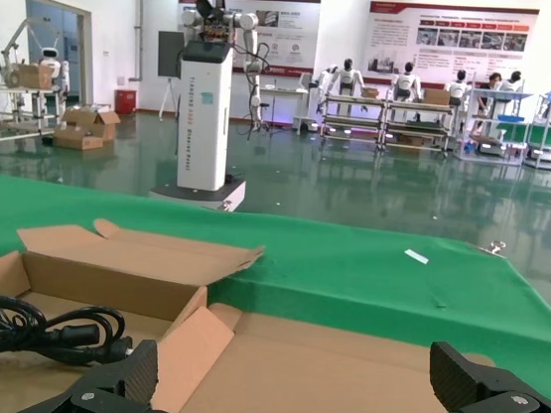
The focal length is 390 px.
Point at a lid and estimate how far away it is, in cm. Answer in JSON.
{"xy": [157, 256], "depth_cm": 58.1}
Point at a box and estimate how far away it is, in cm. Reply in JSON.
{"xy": [433, 96], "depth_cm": 566.6}
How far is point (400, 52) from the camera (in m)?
6.06
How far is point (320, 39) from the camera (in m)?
6.21
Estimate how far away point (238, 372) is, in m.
0.37
